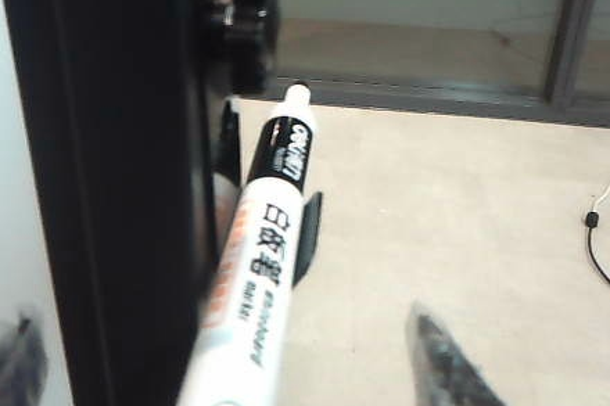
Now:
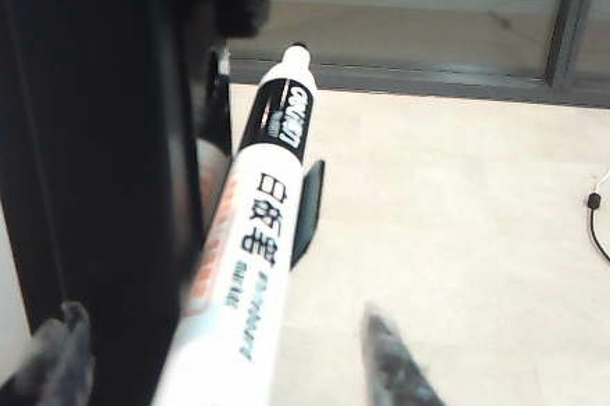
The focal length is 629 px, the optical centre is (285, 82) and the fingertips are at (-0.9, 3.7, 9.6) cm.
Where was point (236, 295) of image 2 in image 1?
[247, 310]
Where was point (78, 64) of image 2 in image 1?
[120, 112]
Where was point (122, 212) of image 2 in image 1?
[152, 237]
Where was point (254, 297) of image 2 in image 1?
[262, 312]
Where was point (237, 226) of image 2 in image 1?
[247, 251]
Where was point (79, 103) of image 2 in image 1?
[119, 144]
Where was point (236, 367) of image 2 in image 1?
[248, 370]
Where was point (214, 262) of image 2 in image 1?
[228, 282]
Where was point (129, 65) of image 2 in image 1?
[161, 115]
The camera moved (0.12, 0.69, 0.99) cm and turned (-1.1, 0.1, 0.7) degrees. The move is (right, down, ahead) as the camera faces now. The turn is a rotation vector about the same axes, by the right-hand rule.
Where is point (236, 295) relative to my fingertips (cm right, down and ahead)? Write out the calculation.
Match in image 1: (247, 310)
Lens distortion: small
Without the rotation = (247, 310) rotated by (1.1, -0.1, -0.7) degrees = (249, 297)
Shift in x = 249 - 236 = 13 px
Pixels from centre = 249 - 285 = -36 px
Depth = (focal length × move right - pixels from centre × move ahead) / shift = (629 × 0.12 - (-36) × 0.99) / 13 = (75.48 - (-35.64)) / 13 = 111.12 / 13 = 8.5 cm
Right of the camera = (x - centre x) × depth / focal length = (236 - 285) × 8.5 / 629 = -0.7 cm
Down from the camera = (y - centre y) × depth / focal length = (295 - 82) × 8.5 / 629 = 2.9 cm
From the fingertips = (right, down, depth) - fingertips = (-0.7, 2.9, 8.5) - (-0.9, 3.7, 9.6) = (0.2, -0.8, -1.1) cm
If I closed now, would that point be between the fingertips? maybe
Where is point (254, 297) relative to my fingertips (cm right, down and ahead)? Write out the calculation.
Match in image 1: (262, 312)
Lens distortion: small
Without the rotation = (262, 312) rotated by (1.1, -0.1, -0.7) degrees = (264, 299)
Shift in x = 264 - 254 = 10 px
Pixels from centre = 264 - 285 = -21 px
Depth = (focal length × move right - pixels from centre × move ahead) / shift = (629 × 0.12 - (-21) × 0.99) / 10 = (75.48 - (-20.79)) / 10 = 96.27 / 10 = 9.6 cm
Right of the camera = (x - centre x) × depth / focal length = (254 - 285) × 9.6 / 629 = -0.5 cm
Down from the camera = (y - centre y) × depth / focal length = (297 - 82) × 9.6 / 629 = 3.3 cm
From the fingertips = (right, down, depth) - fingertips = (-0.5, 3.3, 9.6) - (-0.9, 3.7, 9.6) = (0.4, -0.4, 0.0) cm
If I closed now, would that point be between the fingertips? yes
